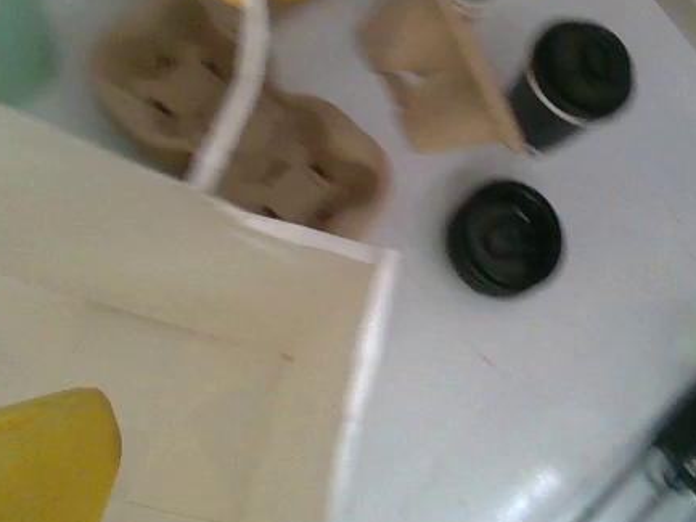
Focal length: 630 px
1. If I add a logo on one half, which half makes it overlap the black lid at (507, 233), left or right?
Right
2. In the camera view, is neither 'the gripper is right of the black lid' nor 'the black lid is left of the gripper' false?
No
